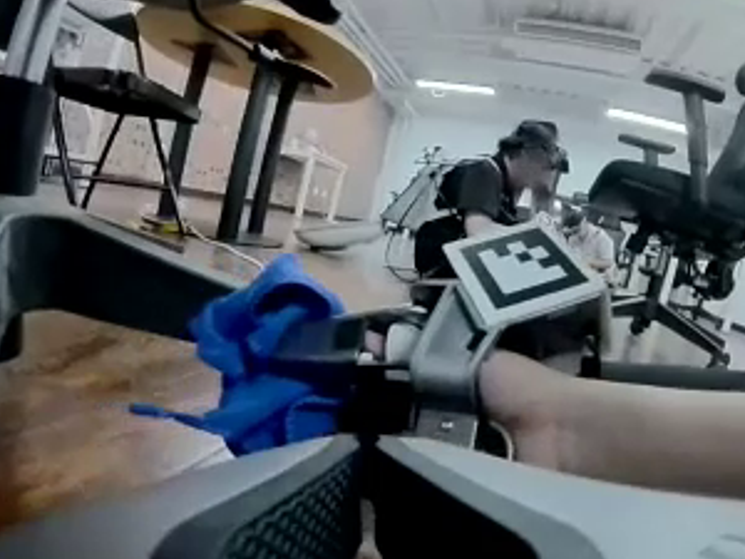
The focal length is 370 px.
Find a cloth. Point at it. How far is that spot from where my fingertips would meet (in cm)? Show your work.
Where the fingertips would meet: at (386, 424), depth: about 11.0 cm
Cloth: at (257, 371), depth: about 21.0 cm
Forward = object depth - fingertip depth = 21.0 - 11.0 = 10.0 cm
Right of the fingertips: about -6.9 cm
Down from the fingertips: about 1.7 cm
Straight-line distance = sqrt(forward^2 + right^2 + down^2) = sqrt(10.0^2 + (-6.9)^2 + 1.7^2) = 12.3 cm
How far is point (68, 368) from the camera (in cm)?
29.8
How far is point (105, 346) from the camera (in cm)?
36.1
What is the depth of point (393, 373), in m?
0.181
